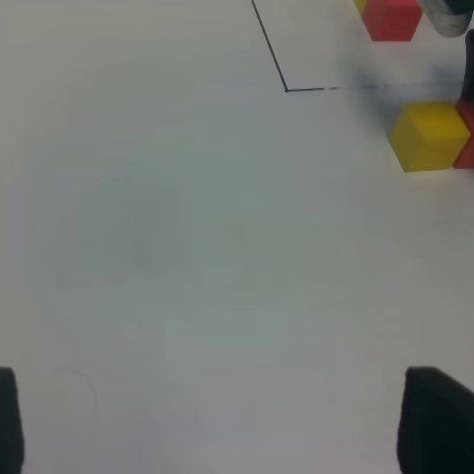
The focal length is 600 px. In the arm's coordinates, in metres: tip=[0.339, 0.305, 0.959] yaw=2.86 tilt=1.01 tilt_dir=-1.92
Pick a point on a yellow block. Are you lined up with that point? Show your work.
Yellow block: at (430, 133)
Where the gripper would land, going straight down: below the image
Gap right in the image: about 0.195 m
Gap up in the image: about 0.279 m
Image right, in the arm's axes = (cos(yaw), sin(yaw)) = (cos(2.86), sin(2.86)) = (-0.961, 0.278)
Image up, in the arm's axes = (-sin(yaw), cos(yaw)) = (-0.278, -0.961)
Move = gap right * image right + gap up * image up = 0.195 * (-0.961, 0.278) + 0.279 * (-0.278, -0.961) = (-0.265, -0.214) m
Goal = tip + move = (0.339, 0.305) + (-0.265, -0.214) = (0.074, 0.091) m
Distance to move = sqrt((-0.265)^2 + (-0.214)^2) = 0.341 m
Lined up (within 0.02 m)? 0.341 >= 0.02, so no
